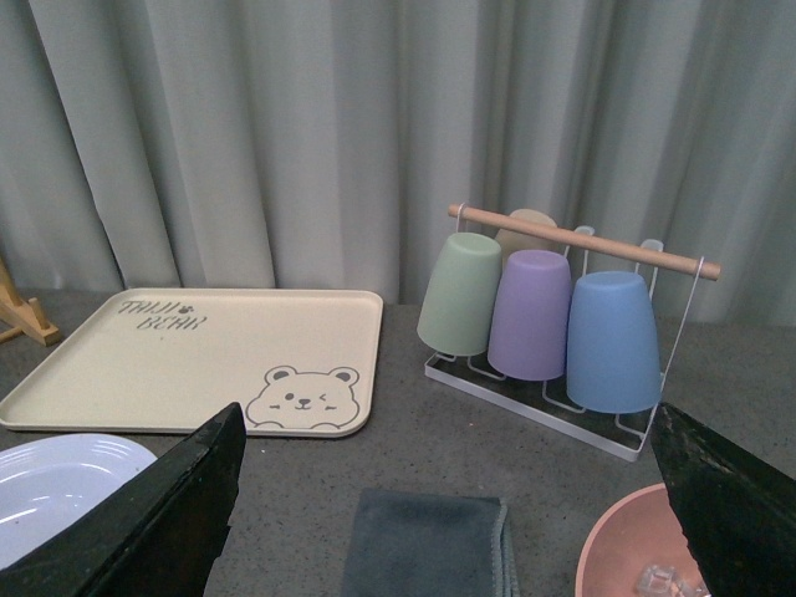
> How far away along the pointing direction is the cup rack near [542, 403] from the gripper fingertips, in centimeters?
About 30.1 cm.
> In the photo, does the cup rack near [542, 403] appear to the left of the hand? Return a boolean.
false
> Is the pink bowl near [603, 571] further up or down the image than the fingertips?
The pink bowl near [603, 571] is further down in the image.
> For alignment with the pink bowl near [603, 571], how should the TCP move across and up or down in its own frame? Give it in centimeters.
Shift 11.1 cm to the right and 20.8 cm down.
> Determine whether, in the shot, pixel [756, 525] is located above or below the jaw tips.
Pixel [756, 525] appears below the jaw tips in the shot.
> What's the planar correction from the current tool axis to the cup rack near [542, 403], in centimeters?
To line the gripper up with the cup rack near [542, 403] in its own frame, it should move 13.5 cm to the right and 26.2 cm down.
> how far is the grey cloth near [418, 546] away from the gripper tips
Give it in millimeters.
305 mm.
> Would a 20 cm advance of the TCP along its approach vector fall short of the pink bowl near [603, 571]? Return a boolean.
false
